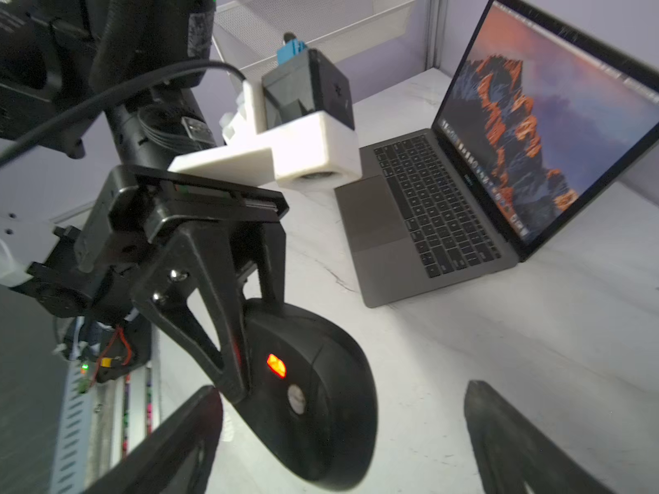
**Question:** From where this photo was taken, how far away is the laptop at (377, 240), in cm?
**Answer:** 42.0 cm.

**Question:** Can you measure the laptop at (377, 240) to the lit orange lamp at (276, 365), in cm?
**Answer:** 32.2 cm.

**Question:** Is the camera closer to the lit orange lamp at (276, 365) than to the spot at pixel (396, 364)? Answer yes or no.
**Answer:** Yes.

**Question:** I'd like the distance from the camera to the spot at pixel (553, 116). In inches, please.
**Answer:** 12.1 in.

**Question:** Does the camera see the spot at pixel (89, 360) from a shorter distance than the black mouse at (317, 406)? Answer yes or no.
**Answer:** No.

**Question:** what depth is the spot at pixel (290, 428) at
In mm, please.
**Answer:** 114 mm.

